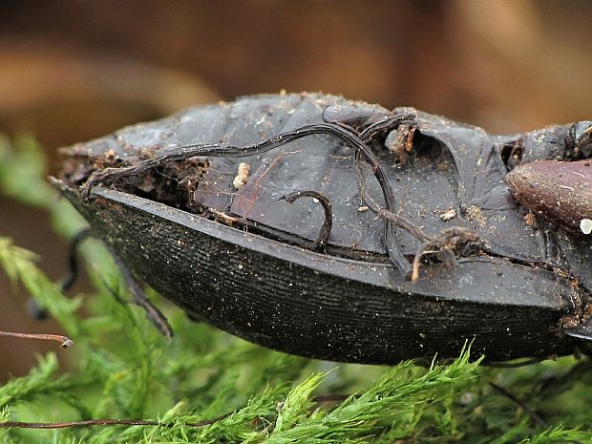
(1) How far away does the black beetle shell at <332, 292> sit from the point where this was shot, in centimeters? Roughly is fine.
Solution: The black beetle shell at <332, 292> sits about 3 centimeters away.
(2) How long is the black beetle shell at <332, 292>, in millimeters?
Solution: Approximately 16 millimeters.
